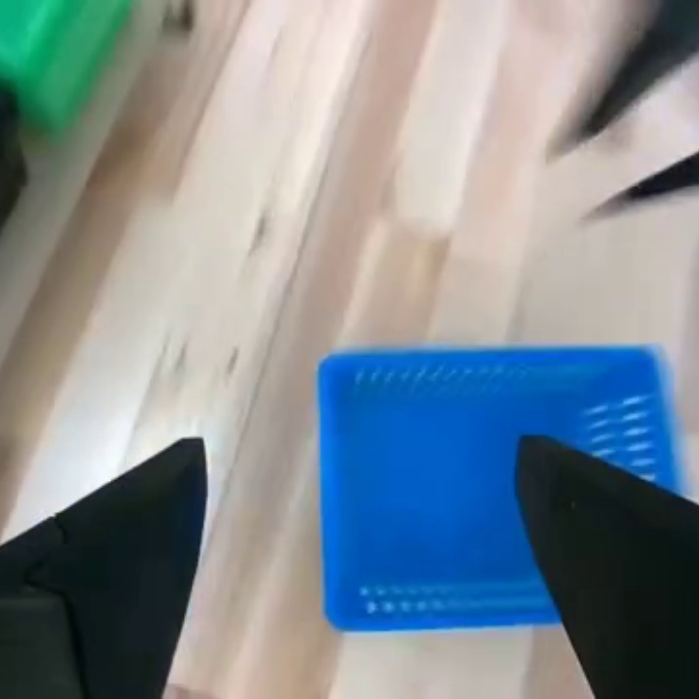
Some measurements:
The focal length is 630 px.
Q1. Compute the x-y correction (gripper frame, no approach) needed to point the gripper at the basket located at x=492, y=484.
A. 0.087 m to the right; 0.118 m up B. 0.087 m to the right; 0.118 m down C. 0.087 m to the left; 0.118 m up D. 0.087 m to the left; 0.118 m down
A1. B

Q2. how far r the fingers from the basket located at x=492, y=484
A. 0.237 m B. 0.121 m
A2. A

